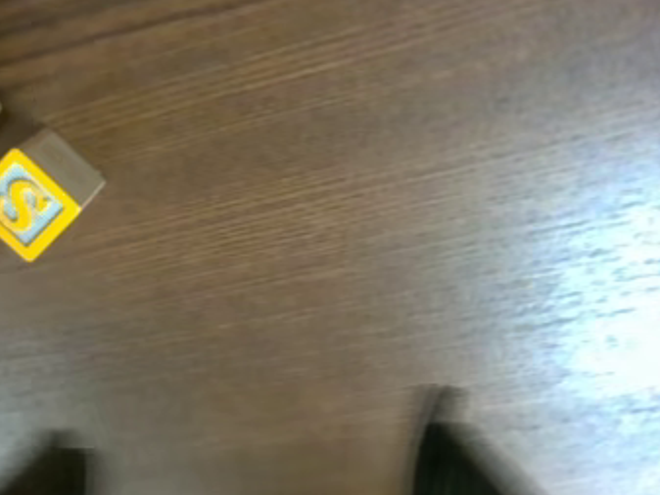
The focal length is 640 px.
> What depth would a depth sensor at the camera report for the spot at [277, 137]?
9.0 inches.
> What depth would a depth sensor at the camera report for the spot at [320, 259]?
9.8 inches.
> What depth would a depth sensor at the camera report for the spot at [572, 177]?
9.5 inches.
> What depth would a depth sensor at the camera report for the spot at [14, 44]?
8.2 inches.
> What depth would a depth sensor at the camera report for the spot at [516, 263]?
10.0 inches.
> What depth would a depth sensor at the camera report for the spot at [394, 227]?
9.7 inches.
